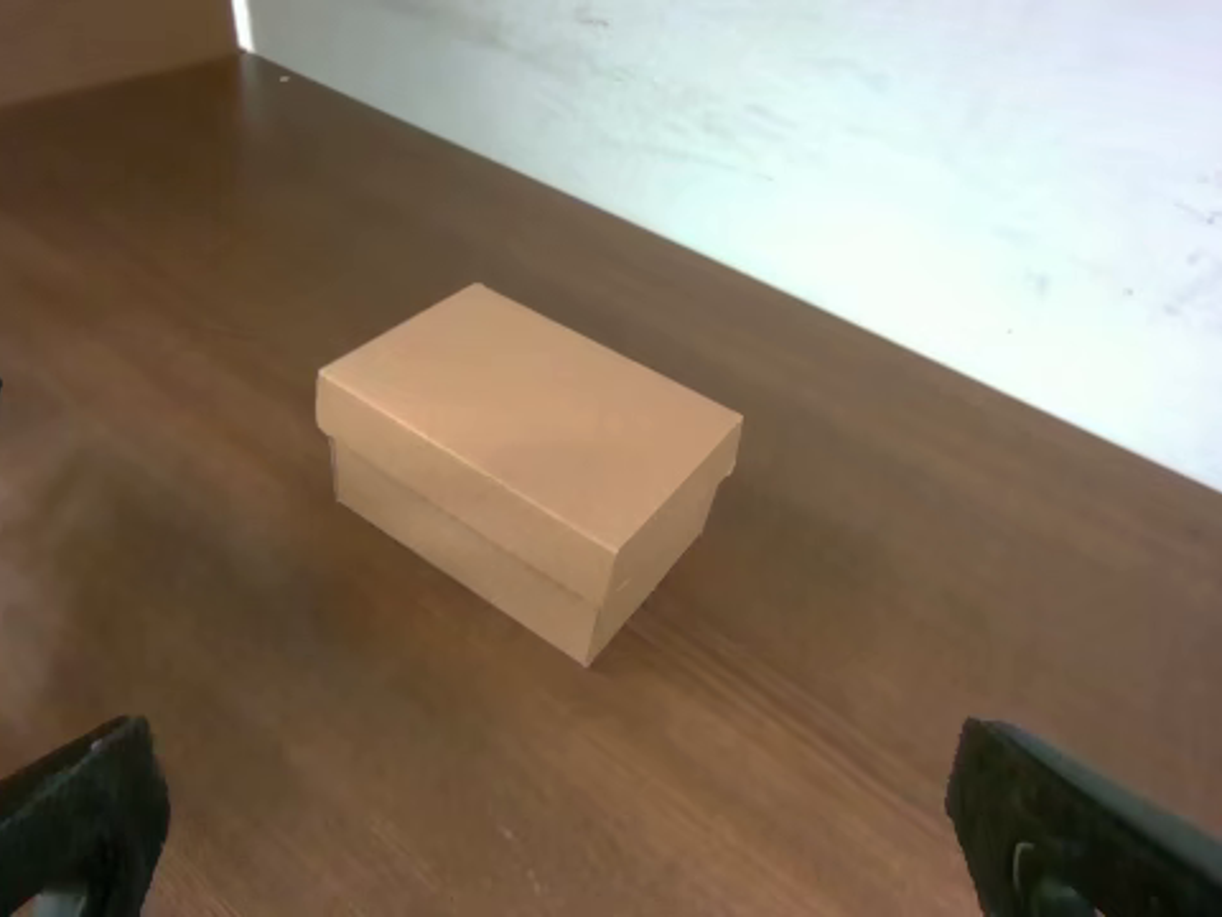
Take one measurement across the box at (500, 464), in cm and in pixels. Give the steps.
True size ≈ 16.0 cm
Edge pixels: (436, 563), (585, 338)
Size in pixels = √((585 − 436)² + (563 − 338)²) = 270 px
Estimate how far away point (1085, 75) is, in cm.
57.0
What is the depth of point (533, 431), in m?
0.437
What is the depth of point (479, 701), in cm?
43.3
